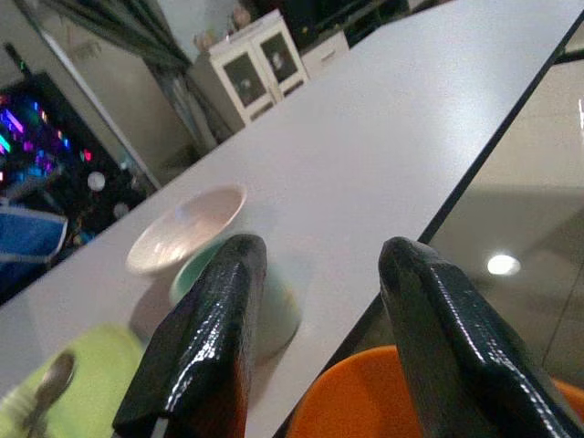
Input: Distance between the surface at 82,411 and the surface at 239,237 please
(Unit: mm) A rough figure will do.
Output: 332 mm
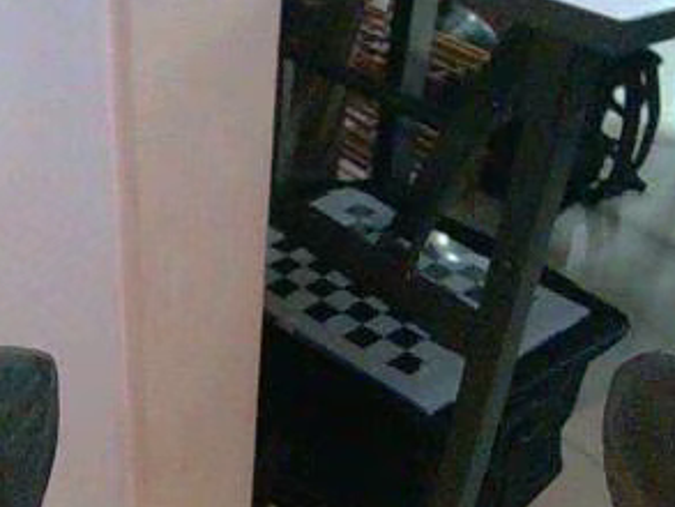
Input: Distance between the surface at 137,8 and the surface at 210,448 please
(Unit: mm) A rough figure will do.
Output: 324 mm
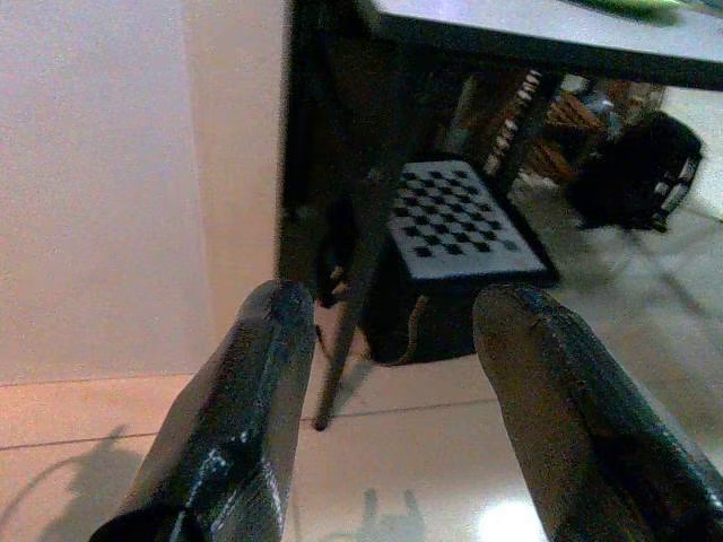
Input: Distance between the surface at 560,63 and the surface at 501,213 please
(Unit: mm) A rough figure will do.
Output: 692 mm
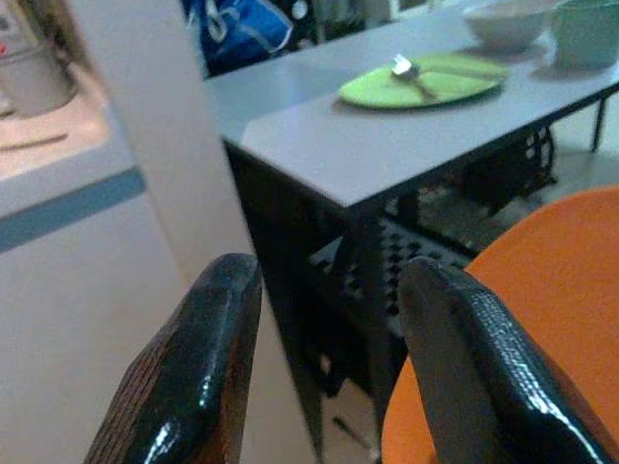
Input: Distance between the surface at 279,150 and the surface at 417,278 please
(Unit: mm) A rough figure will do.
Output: 498 mm
